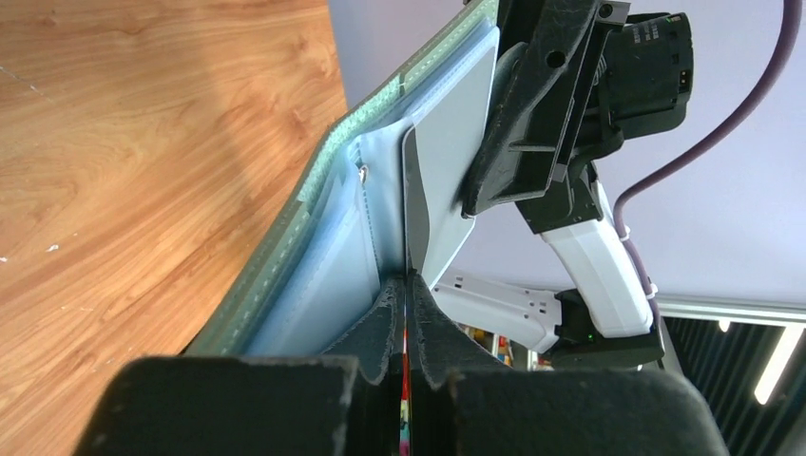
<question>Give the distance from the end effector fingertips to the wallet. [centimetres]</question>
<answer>5.8 centimeters</answer>
